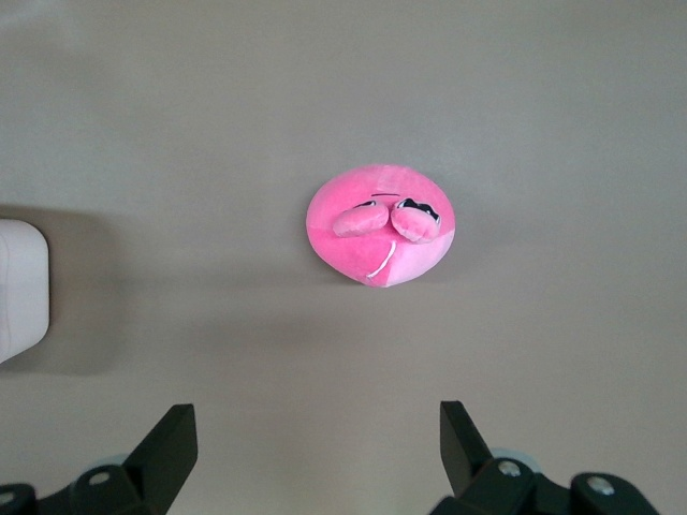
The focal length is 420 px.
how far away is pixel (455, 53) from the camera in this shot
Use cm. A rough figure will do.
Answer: Roughly 58 centimetres
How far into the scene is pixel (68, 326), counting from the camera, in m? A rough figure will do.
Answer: Roughly 0.65 metres
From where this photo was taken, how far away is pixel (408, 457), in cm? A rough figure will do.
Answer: Roughly 66 centimetres
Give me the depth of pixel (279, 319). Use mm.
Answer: Roughly 638 millimetres
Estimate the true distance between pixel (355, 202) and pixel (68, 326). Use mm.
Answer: Roughly 506 millimetres
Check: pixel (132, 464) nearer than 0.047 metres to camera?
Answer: No
